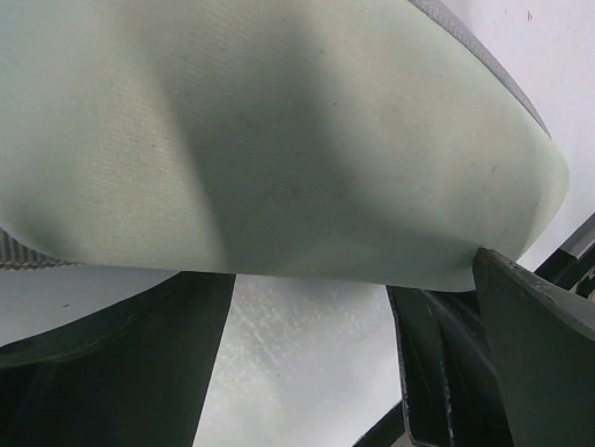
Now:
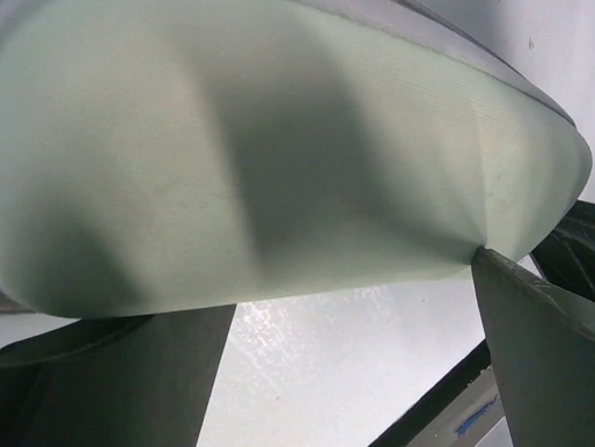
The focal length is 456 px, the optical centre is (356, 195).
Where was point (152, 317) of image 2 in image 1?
on the gripper
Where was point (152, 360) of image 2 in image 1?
on the gripper
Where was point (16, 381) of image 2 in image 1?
on the gripper
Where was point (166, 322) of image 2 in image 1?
on the gripper
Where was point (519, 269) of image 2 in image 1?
on the gripper
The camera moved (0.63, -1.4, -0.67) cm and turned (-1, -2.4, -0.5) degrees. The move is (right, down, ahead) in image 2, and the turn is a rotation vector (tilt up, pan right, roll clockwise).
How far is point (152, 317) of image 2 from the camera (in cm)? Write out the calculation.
In image 1: it moves with the camera, so can't triangulate
Estimated depth ≈ 9.3 cm
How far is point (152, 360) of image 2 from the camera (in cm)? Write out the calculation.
In image 1: it moves with the camera, so can't triangulate
Estimated depth ≈ 9.3 cm
